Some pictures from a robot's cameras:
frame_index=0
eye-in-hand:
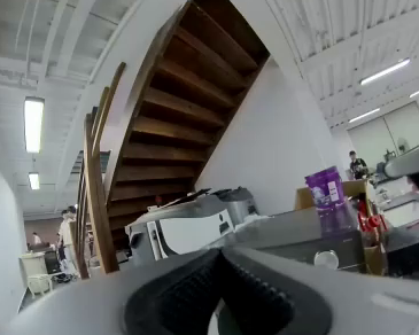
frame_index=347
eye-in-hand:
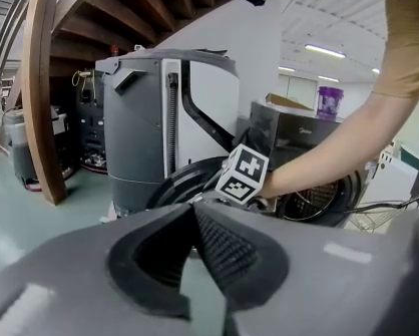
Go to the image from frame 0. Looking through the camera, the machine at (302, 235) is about 0.47 m away.
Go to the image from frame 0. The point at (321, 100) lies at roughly 3.43 m from the camera.
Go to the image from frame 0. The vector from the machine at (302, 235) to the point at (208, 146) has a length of 1.91 m.
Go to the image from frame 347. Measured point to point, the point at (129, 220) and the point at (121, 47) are 1.80 m apart.
